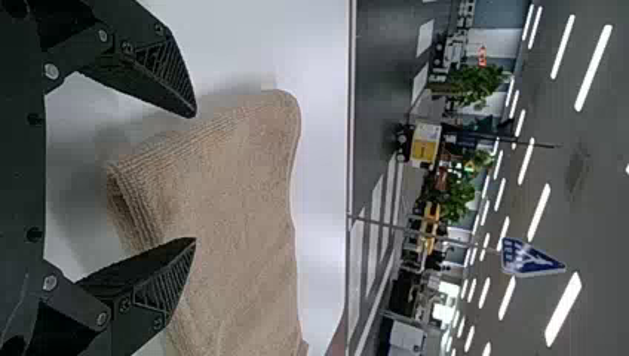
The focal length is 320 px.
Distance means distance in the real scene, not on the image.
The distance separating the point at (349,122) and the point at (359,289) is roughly 2.89 metres.
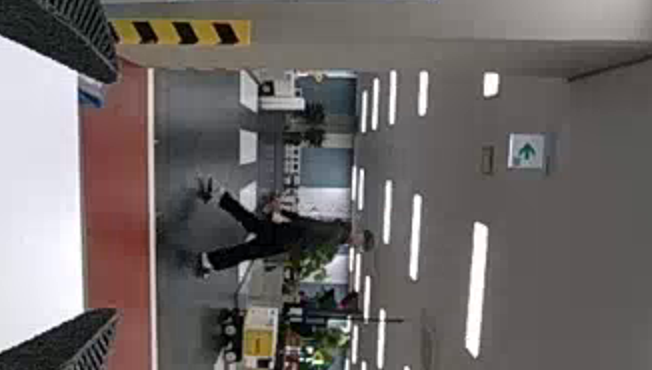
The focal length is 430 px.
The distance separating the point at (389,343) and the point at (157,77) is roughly 6.77 metres.
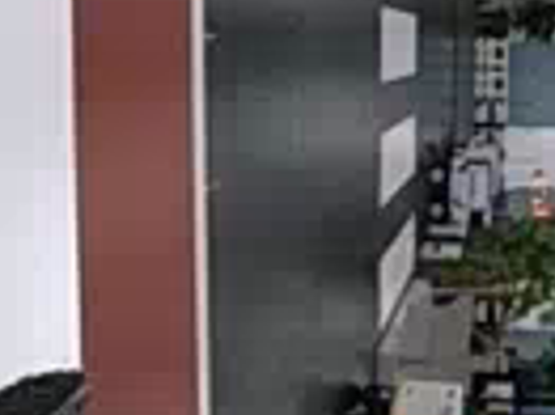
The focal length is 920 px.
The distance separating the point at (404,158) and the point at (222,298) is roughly 4.57 metres.
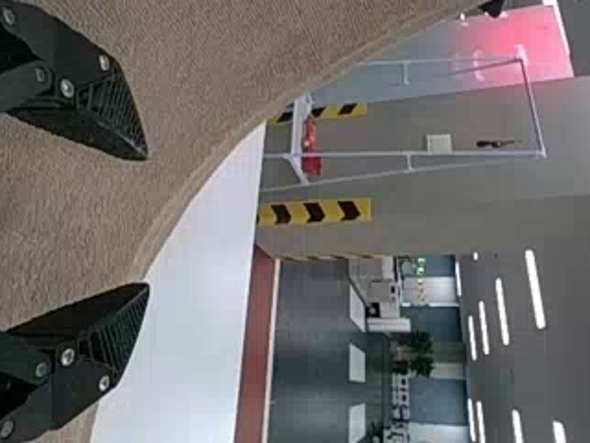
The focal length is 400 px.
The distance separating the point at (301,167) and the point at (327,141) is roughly 0.37 metres.
